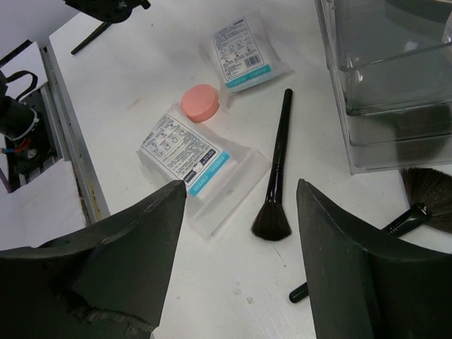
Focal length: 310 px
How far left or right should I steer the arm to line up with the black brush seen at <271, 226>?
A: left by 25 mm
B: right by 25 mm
B

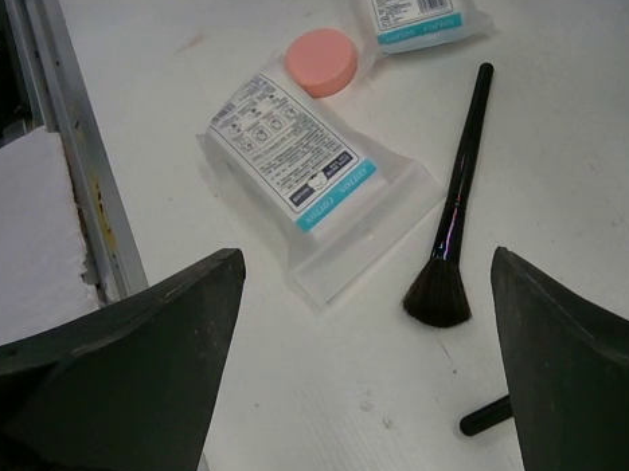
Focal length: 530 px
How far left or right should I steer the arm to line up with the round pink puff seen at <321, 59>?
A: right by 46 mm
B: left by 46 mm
B

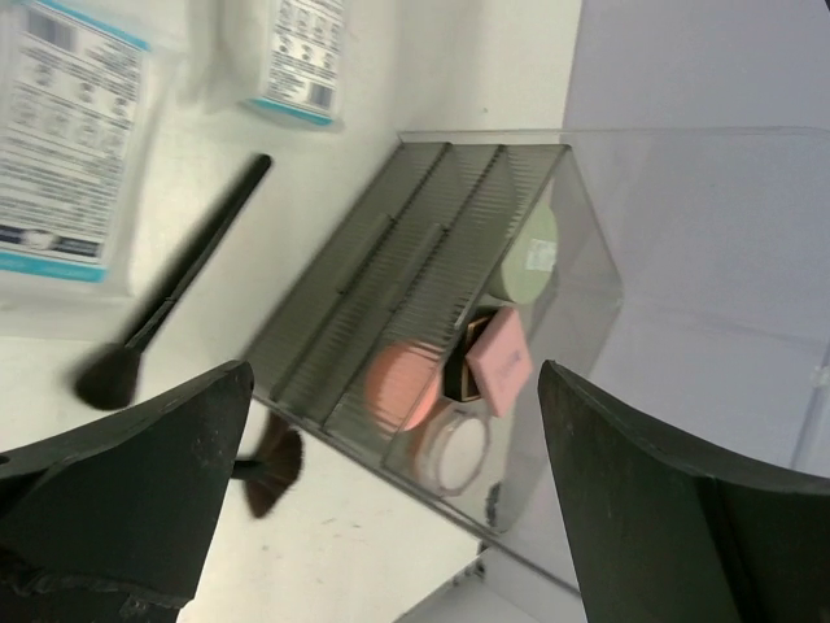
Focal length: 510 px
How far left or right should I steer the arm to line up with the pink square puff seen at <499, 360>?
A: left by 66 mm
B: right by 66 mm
B

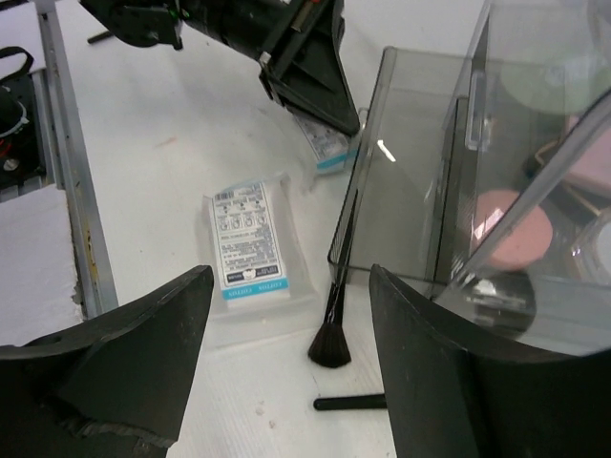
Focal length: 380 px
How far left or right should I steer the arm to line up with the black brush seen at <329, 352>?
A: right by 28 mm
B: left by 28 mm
A

